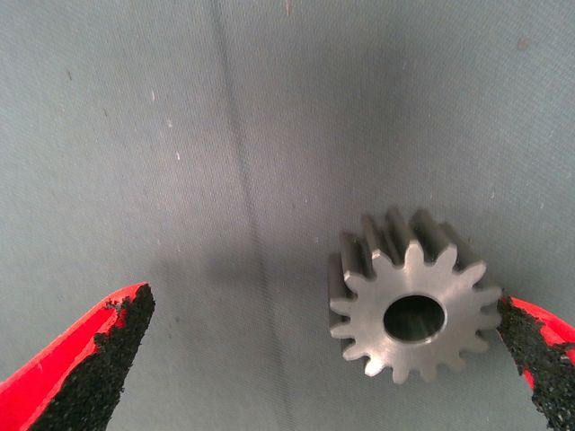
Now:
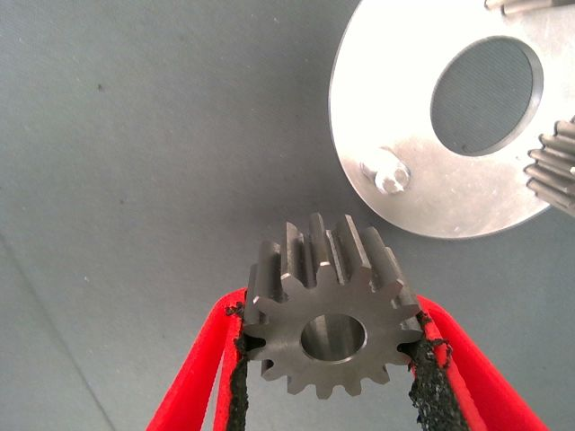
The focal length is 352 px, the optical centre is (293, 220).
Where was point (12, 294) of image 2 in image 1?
[254, 362]
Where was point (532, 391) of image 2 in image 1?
out of view
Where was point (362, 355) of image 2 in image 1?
moved
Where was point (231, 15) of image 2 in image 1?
out of view
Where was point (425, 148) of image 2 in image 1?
out of view
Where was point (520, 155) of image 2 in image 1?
out of view
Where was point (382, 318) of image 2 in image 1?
moved
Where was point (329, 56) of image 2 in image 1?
out of view
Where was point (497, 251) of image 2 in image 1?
out of view
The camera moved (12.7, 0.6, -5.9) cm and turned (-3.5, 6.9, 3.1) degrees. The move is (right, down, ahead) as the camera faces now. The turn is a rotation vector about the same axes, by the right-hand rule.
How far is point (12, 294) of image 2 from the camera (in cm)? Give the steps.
Match in image 1: (254, 362)
Lens distortion: small
With the camera's turn undone = (254, 362) rotated by (3.5, -6.9, -3.1) degrees = (219, 343)
Parallax in x = 219 - 12 = 207 px
Pixels from centre = 219 - 293 = -74 px
Depth = (focal length * move right - pixels from centre * move ahead) / parallax = (352 * 12.7 - (-74) * (-5.9)) / 207 = (4470.4 - 436.6) / 207 = 4033.8 / 207 = 19.5 cm
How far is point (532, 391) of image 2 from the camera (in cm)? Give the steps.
Match in image 1: out of view, so can't triangulate
Depth by eye ≈ 25.4 cm
